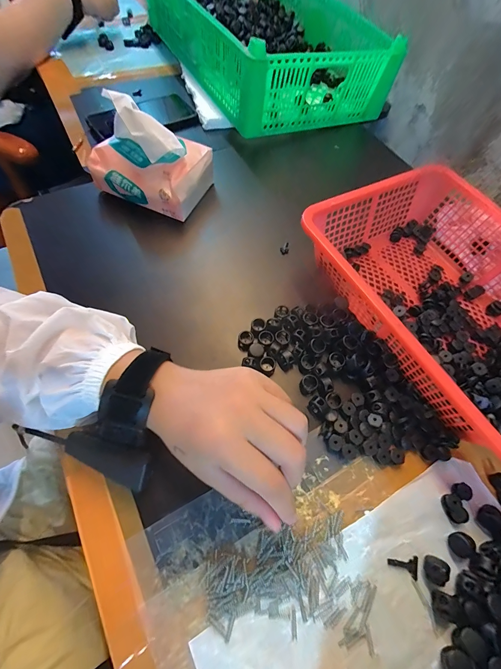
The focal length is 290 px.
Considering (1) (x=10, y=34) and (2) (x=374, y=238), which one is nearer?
(2) (x=374, y=238)

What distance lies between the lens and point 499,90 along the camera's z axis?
0.44 meters

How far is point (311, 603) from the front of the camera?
21.9cm

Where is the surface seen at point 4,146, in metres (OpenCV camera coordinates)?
(-0.468, -0.358, 0.557)

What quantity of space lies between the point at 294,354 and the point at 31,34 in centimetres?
83.2

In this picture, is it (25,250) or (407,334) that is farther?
(25,250)

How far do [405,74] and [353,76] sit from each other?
16.0 centimetres

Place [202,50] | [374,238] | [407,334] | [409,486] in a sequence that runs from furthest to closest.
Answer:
1. [202,50]
2. [374,238]
3. [407,334]
4. [409,486]

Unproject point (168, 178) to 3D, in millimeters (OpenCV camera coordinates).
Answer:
(-101, -191, 359)

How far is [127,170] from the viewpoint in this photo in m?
0.38

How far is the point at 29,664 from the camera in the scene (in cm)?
26.0

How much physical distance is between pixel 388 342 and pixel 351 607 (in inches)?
8.73

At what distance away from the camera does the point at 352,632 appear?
0.697 feet

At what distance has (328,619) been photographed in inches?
8.49

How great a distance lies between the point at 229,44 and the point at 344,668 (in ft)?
2.27

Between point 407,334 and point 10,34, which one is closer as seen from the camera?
point 407,334

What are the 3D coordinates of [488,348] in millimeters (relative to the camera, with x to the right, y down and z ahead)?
(266, 15, 326)

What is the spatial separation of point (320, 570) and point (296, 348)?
0.609 ft

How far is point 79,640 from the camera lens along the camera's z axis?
0.28 meters

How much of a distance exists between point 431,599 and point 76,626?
1.083 ft

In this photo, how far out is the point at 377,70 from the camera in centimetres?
48.0

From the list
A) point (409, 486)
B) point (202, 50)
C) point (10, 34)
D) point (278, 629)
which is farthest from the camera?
point (10, 34)

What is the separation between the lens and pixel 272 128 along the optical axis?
0.48 metres
